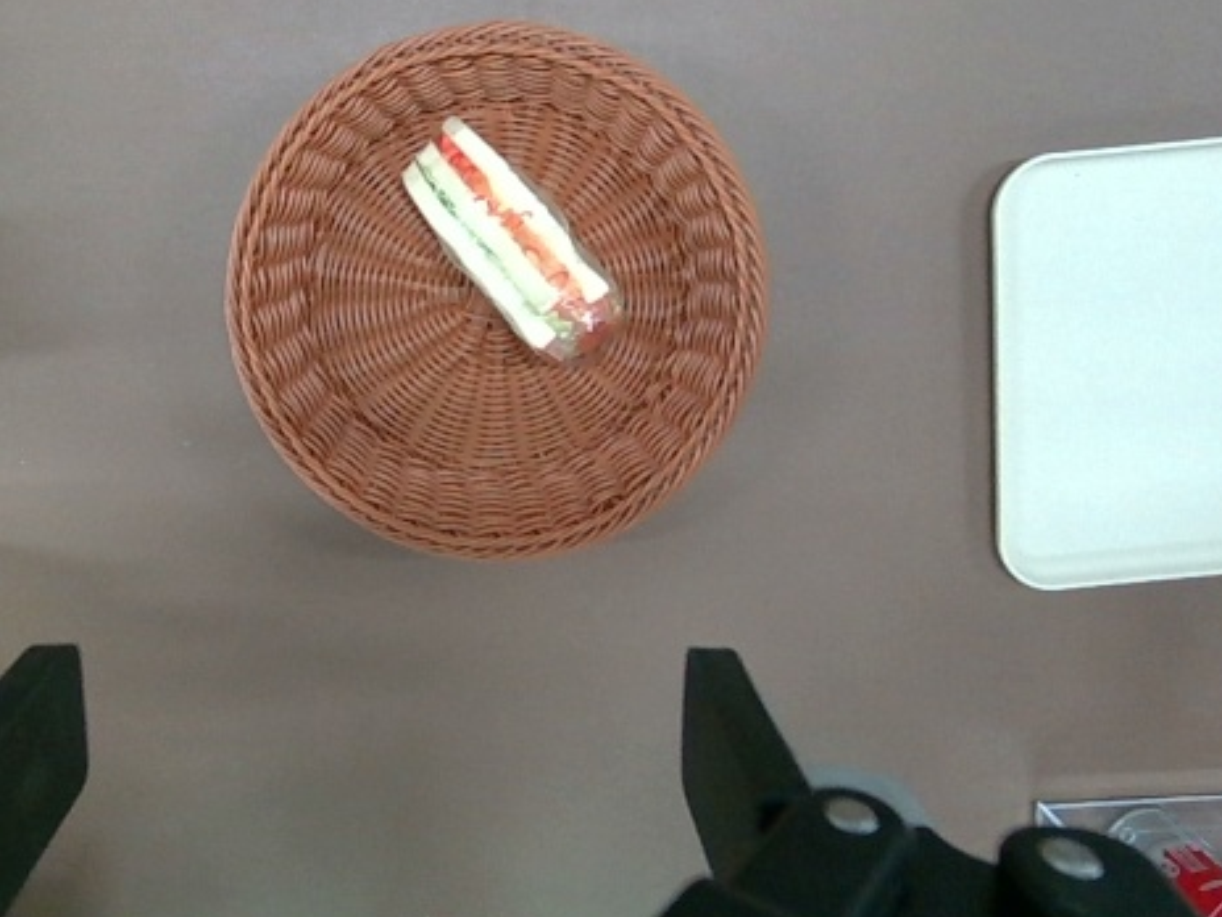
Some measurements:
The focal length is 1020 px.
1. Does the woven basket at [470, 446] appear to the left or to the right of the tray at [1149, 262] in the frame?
left
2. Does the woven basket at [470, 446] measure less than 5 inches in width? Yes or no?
no
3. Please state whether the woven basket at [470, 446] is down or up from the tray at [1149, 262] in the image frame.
down
